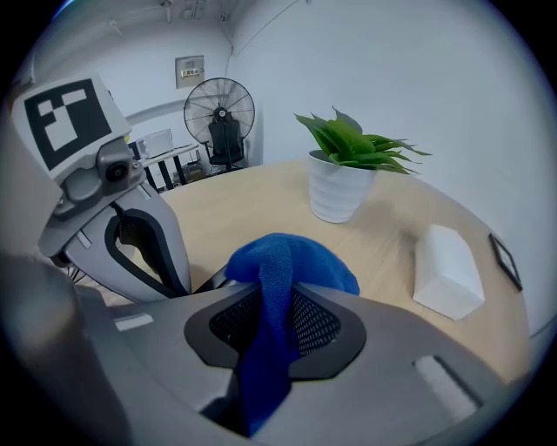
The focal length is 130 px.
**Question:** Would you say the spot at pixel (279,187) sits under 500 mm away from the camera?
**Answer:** Yes.

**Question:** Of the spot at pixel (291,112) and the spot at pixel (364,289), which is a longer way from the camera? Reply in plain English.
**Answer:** Checking the spot at pixel (291,112) against the spot at pixel (364,289), the farther from the camera turns out to be the spot at pixel (291,112).

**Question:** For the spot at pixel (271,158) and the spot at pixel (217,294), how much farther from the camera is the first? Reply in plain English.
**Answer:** Seen from the camera, the spot at pixel (271,158) lies further off than the spot at pixel (217,294) by about 1520 mm.

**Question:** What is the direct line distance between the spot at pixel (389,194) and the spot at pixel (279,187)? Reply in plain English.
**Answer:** Measured in 3D, the distance from the spot at pixel (389,194) to the spot at pixel (279,187) is 304 mm.

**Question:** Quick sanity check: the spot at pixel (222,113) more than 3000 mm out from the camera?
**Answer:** No.

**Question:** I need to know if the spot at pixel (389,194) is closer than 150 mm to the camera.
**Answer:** No.

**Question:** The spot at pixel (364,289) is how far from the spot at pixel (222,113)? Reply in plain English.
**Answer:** The distance separating the spot at pixel (222,113) and the spot at pixel (364,289) is roughly 2010 mm.

